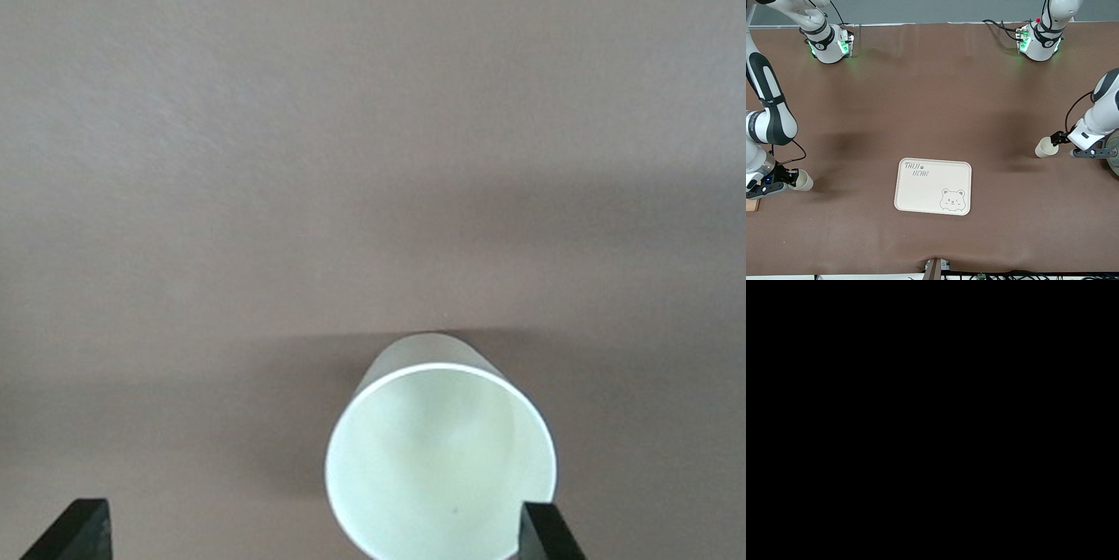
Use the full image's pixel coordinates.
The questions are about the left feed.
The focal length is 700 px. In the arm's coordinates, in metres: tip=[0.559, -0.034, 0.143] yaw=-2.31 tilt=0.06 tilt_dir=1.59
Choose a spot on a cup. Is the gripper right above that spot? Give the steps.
Cup: at (438, 456)
Spot straight below the gripper: (350, 372)
Offset right in the picture: about 0.039 m
Offset up in the picture: about -0.036 m
Picture right, in the arm's axes = (cos(yaw), sin(yaw)) = (cos(-2.31), sin(-2.31)) = (-0.674, -0.739)
Picture up, in the arm's axes = (-sin(yaw), cos(yaw)) = (0.739, -0.674)
Move = offset right * picture right + offset up * picture up = 0.039 * (-0.674, -0.739) + (-0.036) * (0.739, -0.674) = (-0.053, -0.005) m
New position = tip + move = (0.559, -0.034) + (-0.053, -0.005) = (0.506, -0.039) m
Distance to move = sqrt((-0.053)^2 + (-0.005)^2) = 0.053 m
Lined up (within 0.02 m)? 0.053 >= 0.02, so no
